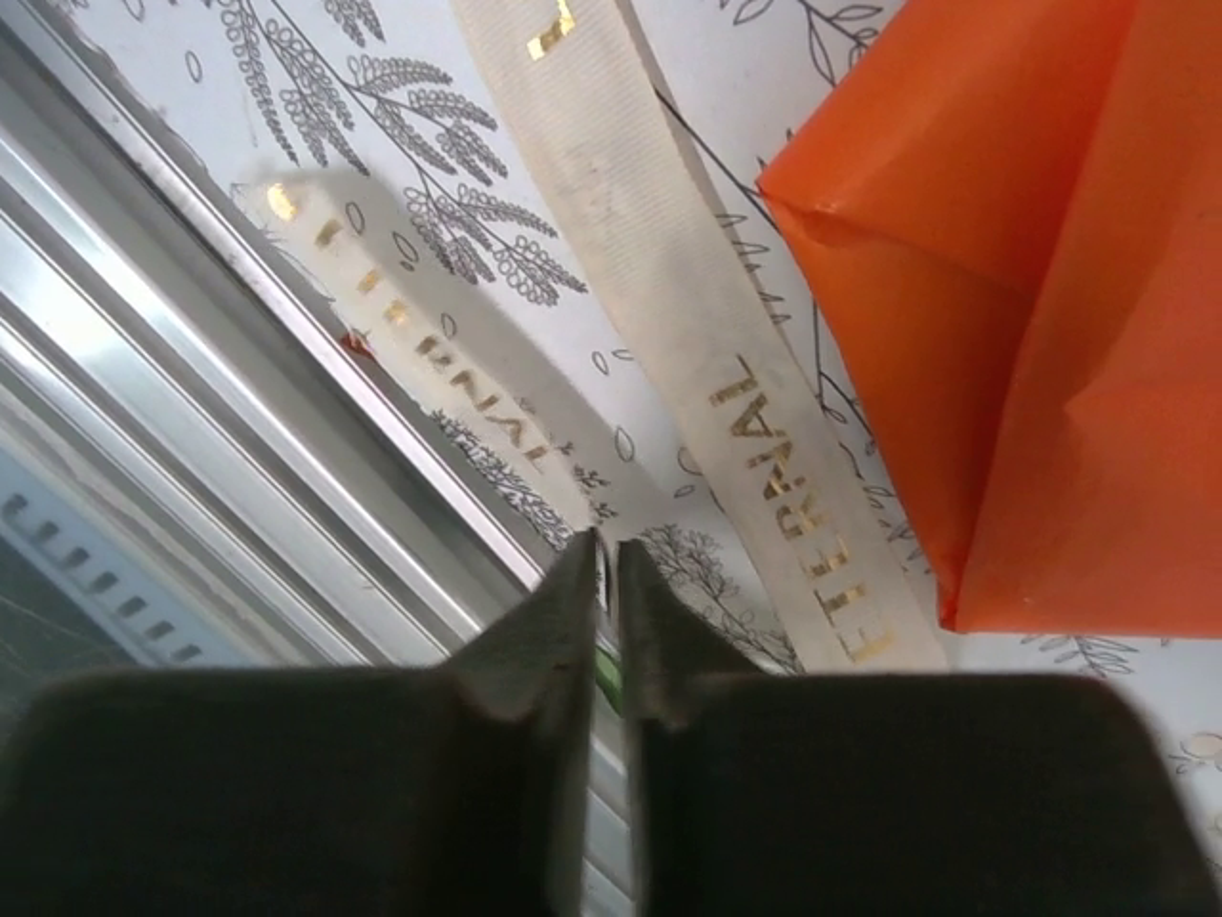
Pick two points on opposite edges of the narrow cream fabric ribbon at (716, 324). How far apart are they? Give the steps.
Real span ≈ 2.4 cm
Edge pixels: (639, 363), (759, 303)
Span in the image = √((759 - 639)² + (363 - 303)²) = 134 px
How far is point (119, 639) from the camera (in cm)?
25.1
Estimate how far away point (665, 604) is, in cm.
10.9
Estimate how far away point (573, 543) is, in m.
0.15
